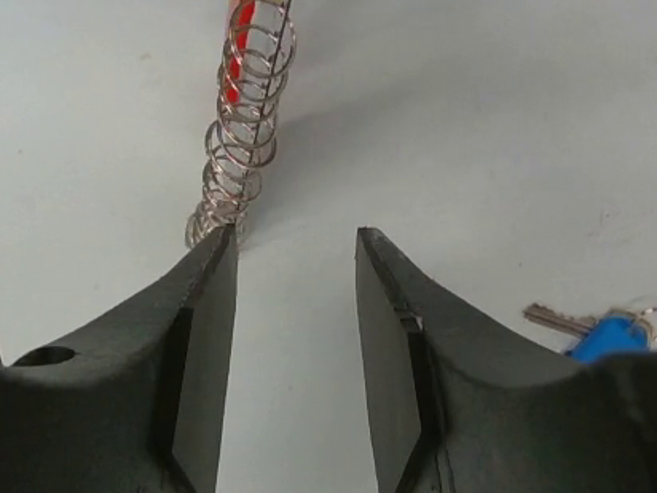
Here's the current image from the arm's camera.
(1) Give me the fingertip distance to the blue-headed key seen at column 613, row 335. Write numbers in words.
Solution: seventeen centimetres
